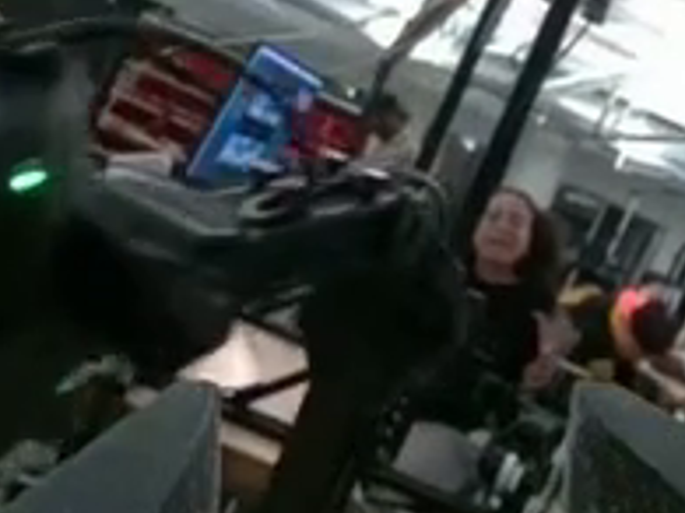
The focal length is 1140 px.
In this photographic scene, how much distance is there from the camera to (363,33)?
523.2 cm

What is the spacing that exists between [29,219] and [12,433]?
0.070 metres

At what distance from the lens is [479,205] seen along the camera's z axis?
1842 mm

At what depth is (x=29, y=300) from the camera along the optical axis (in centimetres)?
33.6

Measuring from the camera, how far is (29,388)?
1.135ft

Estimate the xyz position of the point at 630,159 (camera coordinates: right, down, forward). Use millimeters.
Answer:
(1340, -453, 5352)

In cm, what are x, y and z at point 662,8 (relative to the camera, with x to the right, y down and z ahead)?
(146.4, -114.0, 525.1)

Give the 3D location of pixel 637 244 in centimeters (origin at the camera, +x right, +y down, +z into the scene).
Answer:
(137.1, -5.9, 535.2)

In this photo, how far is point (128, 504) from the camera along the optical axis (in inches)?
3.03

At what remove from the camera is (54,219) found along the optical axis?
0.328 metres

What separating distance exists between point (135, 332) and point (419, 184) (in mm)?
235

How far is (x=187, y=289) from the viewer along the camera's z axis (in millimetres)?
373

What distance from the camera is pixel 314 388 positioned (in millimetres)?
630

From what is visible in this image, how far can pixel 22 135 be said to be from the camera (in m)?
0.310
